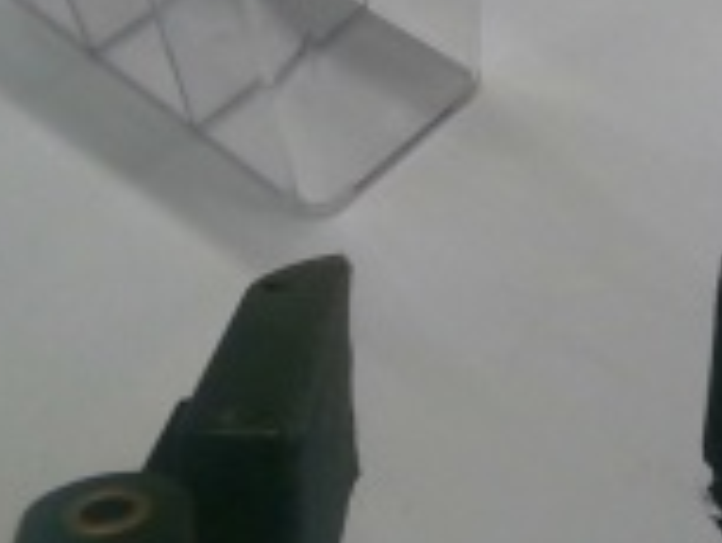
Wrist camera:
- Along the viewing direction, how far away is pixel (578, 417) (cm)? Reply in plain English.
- Pixel (578, 417) lies at roughly 20 centimeters from the camera.
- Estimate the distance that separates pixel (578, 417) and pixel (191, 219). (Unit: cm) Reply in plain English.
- Pixel (191, 219) lies at a distance from pixel (578, 417) of about 10 centimeters.
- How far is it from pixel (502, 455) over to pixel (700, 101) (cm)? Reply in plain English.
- Measured point to point, pixel (502, 455) and pixel (700, 101) are 10 centimeters apart.
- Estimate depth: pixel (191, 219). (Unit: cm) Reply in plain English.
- The distance from the camera to pixel (191, 219) comes out to 24 centimeters.
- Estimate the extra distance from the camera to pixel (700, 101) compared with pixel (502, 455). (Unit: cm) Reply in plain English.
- Depth-wise, pixel (700, 101) exceeds pixel (502, 455) by 5 centimeters.
